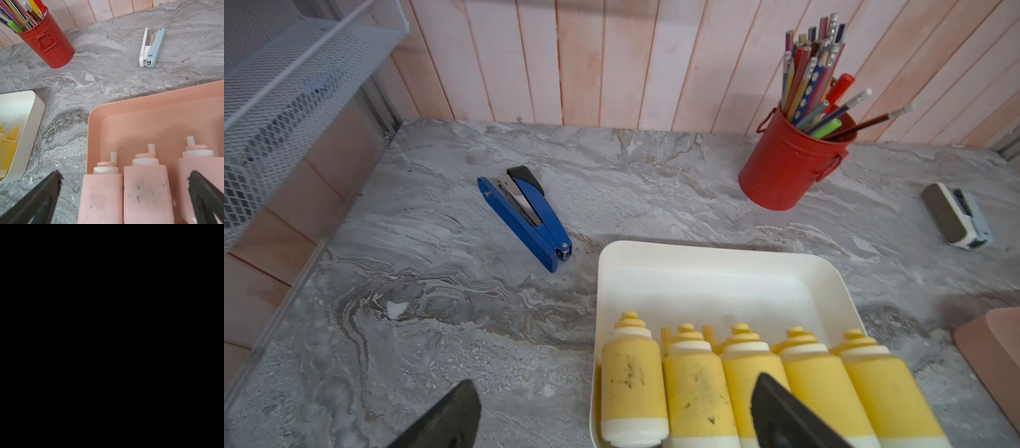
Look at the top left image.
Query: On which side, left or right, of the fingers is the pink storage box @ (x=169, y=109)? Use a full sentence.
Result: With respect to the fingers, the pink storage box @ (x=169, y=109) is located on the right.
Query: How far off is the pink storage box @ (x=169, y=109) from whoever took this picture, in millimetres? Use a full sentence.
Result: The pink storage box @ (x=169, y=109) appears at a camera distance of 264 millimeters.
